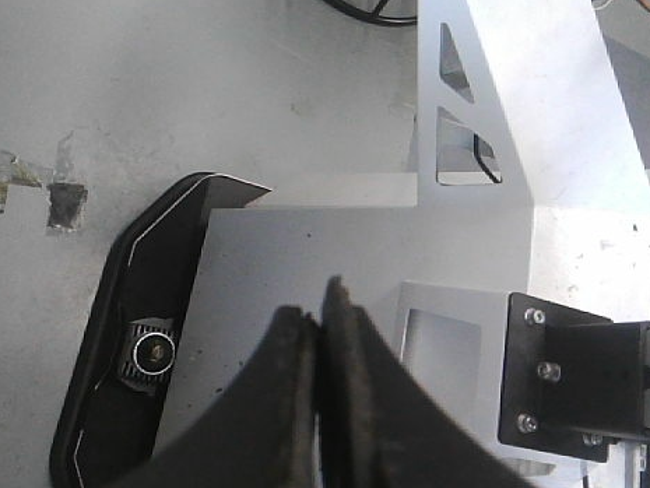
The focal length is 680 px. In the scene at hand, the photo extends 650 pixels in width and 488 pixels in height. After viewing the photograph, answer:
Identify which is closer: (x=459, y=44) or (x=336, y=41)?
(x=459, y=44)

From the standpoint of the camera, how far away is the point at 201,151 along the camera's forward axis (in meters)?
1.080

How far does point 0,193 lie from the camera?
0.939 m

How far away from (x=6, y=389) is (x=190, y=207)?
33.3 cm

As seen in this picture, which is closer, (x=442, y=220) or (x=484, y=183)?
(x=484, y=183)

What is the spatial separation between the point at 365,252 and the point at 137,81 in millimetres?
592

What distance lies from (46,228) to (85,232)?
0.171ft

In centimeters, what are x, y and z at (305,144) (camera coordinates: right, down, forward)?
(-3.4, -17.0, 116.7)

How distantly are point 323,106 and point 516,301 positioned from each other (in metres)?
0.898

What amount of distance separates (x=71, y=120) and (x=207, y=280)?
351 mm

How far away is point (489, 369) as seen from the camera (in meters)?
0.346

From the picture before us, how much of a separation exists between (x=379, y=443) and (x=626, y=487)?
18.27 inches

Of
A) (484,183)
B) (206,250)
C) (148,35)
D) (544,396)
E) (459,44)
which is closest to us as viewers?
(544,396)

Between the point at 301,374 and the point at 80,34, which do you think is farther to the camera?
the point at 80,34

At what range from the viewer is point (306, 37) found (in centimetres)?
119.5

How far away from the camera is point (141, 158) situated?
103.5 centimetres

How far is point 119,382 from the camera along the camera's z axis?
87.6 cm

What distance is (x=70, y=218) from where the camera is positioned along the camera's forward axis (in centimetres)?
97.7

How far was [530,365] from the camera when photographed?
33.7cm

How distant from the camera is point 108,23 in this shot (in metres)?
1.034

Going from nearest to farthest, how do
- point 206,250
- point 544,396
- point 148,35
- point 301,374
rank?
point 301,374
point 544,396
point 206,250
point 148,35

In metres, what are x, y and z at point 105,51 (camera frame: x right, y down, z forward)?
(-0.333, -0.293, 1.028)

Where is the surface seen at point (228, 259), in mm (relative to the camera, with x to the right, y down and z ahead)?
(-115, 18, 821)
